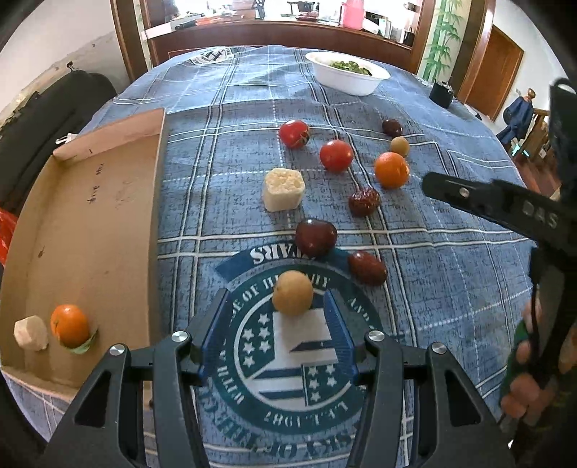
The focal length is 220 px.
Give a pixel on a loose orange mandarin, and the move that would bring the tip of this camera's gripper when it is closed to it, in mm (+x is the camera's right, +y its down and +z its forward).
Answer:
[391, 170], offset (106, -96, 50)

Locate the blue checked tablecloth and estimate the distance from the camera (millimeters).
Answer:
(451, 288), 146 millimeters

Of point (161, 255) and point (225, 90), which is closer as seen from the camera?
point (161, 255)

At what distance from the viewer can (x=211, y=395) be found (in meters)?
0.109

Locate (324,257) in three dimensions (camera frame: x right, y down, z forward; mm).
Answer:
(34, 16, 162)

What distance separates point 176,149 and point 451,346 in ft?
1.094

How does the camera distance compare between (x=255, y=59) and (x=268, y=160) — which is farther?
(x=255, y=59)

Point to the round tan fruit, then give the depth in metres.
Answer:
(291,293), 0.129 metres

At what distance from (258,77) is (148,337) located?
16.49 inches

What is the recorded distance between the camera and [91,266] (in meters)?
0.144

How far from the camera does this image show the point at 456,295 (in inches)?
5.61

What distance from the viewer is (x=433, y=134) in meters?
0.272

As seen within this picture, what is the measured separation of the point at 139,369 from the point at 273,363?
85mm

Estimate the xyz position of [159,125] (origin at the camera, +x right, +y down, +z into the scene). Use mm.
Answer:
(-152, -142, 231)

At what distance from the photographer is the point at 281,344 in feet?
0.427

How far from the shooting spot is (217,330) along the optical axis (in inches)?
3.46

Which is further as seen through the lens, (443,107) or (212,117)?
(443,107)

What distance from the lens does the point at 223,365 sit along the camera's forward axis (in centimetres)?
12.1

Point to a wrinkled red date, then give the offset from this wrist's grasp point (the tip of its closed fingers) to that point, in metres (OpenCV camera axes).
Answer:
(364, 201), offset (0.072, -0.063, 0.041)

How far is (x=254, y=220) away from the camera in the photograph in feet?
0.585

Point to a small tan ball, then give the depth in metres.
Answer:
(399, 145), 0.218 metres

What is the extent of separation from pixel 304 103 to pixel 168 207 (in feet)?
0.733

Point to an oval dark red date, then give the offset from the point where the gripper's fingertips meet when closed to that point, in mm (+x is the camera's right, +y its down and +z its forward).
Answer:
[367, 267], offset (62, -13, 13)
